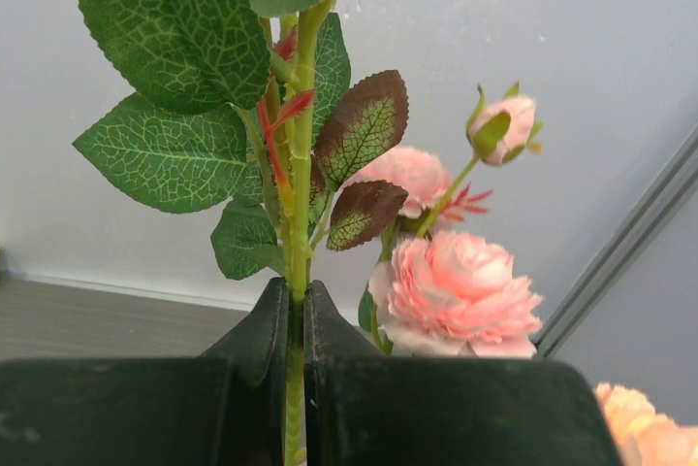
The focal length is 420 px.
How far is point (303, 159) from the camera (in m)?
0.107
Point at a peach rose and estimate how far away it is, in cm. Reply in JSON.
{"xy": [452, 298], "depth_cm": 17.6}
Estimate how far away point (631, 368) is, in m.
0.564
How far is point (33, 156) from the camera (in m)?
0.567
